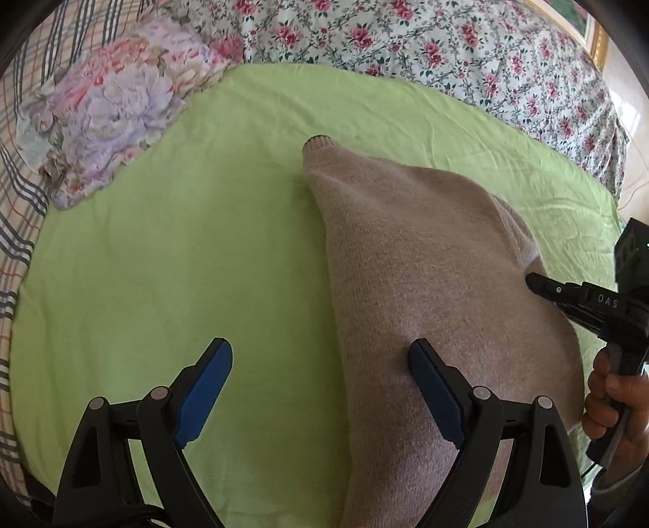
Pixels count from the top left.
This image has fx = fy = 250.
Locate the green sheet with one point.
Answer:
(182, 264)
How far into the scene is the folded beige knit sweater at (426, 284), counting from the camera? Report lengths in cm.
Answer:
approximately 13.5 cm
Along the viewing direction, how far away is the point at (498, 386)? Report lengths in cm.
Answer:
approximately 10.8 cm
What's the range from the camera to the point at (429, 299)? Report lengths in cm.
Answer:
approximately 13.1 cm
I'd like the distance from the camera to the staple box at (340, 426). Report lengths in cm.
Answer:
not in view
